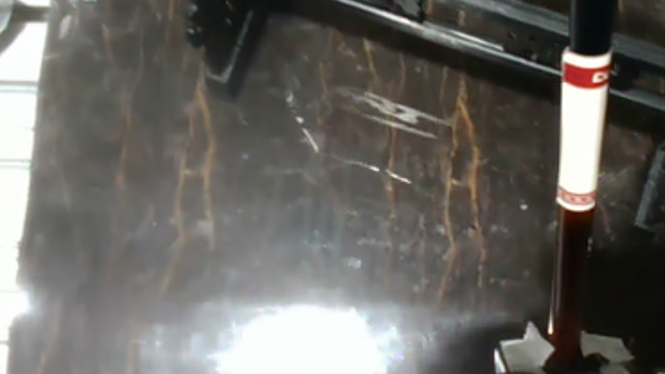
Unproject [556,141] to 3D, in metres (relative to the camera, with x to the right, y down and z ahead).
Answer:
(0.124, -0.025, 0.442)

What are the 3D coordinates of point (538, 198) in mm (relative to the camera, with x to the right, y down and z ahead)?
(113, 7, 440)

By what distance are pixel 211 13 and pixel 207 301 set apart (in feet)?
0.498

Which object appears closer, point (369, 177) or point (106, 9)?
point (369, 177)

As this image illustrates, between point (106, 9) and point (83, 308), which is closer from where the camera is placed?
point (83, 308)

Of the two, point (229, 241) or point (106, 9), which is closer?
point (229, 241)

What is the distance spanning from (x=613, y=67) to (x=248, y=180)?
207 mm

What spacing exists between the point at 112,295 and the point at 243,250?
0.073m

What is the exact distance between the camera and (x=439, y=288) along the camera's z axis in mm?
436

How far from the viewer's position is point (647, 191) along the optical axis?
16.24 inches

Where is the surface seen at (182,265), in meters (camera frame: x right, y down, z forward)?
(-0.080, 0.042, 0.451)

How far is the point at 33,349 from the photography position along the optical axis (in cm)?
45.0

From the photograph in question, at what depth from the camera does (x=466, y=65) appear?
457mm

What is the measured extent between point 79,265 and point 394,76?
199mm

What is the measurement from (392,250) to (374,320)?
0.039 metres

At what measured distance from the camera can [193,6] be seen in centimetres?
38.0

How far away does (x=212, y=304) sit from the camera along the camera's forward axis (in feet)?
1.462

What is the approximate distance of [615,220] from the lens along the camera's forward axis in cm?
43.4

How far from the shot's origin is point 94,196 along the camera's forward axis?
0.462 m

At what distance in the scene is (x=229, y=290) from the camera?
17.57 inches

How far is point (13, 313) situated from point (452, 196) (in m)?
0.242
